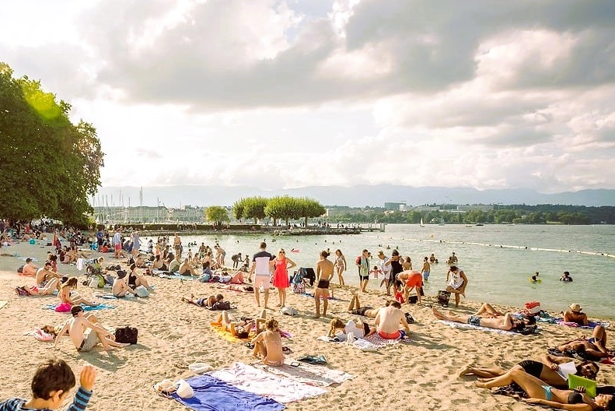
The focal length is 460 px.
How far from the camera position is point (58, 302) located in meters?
12.6

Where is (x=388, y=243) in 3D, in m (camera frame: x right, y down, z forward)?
(12.30, 5.75, 69.96)

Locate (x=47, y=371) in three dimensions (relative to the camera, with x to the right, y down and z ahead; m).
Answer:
(-1.72, 1.10, 3.03)

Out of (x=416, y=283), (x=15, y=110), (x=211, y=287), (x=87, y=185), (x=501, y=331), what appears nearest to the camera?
(x=501, y=331)

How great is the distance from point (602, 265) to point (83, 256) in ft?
123

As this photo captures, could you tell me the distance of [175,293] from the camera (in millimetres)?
15851

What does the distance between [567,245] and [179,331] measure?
67717mm

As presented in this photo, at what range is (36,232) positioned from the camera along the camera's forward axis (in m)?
37.4

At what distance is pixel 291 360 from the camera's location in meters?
8.51

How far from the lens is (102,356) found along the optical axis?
839 centimetres

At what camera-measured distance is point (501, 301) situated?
1908cm

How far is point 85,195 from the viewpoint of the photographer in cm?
3460

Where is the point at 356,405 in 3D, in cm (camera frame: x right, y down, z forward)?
(71, 288, 663)

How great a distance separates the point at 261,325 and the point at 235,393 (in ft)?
9.06

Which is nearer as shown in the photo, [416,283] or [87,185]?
[416,283]

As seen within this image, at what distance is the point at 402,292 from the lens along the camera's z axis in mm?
15206

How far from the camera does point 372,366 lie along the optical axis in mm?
8371

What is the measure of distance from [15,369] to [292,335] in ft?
17.3

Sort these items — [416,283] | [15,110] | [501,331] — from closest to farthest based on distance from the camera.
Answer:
[501,331] → [416,283] → [15,110]

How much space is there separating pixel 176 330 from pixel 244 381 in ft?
12.0

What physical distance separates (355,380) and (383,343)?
2.36 meters

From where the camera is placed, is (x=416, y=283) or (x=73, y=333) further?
(x=416, y=283)

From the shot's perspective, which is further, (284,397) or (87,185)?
(87,185)
